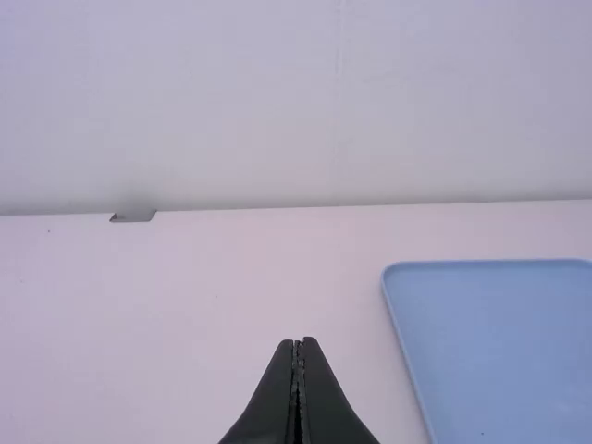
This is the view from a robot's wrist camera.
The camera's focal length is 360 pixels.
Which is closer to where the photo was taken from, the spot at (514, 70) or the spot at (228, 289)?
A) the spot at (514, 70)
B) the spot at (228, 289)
B
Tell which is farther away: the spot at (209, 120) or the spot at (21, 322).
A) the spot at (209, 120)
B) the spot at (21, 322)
A
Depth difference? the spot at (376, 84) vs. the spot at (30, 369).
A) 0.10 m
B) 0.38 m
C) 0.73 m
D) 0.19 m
D
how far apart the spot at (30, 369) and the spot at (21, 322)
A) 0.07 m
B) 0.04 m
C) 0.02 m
A
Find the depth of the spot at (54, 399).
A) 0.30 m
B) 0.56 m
A
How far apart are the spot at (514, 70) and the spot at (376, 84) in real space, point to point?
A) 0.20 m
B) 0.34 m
A
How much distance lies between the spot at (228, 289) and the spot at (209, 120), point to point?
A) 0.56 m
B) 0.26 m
B
